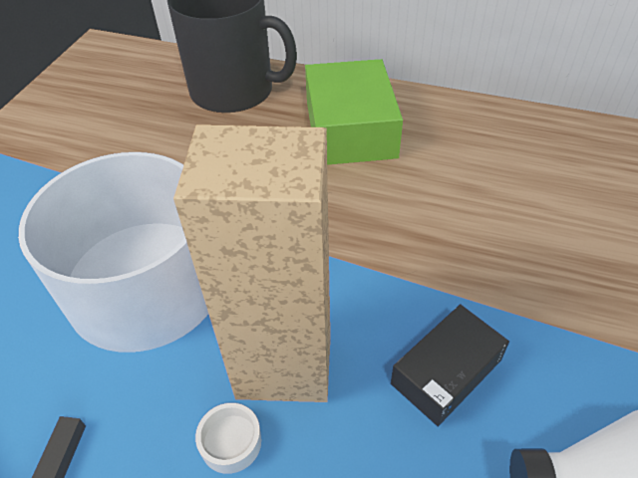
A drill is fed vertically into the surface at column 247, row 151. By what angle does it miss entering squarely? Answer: 0 degrees.
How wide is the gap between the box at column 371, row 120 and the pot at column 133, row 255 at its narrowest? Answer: 4 in.
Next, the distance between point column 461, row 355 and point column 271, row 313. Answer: 5 in.
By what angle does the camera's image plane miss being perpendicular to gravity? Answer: 41 degrees.
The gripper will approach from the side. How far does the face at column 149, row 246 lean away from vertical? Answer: 90 degrees.
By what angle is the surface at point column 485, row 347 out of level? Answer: 0 degrees.
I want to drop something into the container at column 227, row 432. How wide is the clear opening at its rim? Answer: 1 in.
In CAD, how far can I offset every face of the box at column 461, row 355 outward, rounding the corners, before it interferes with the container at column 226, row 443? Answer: 3 in.
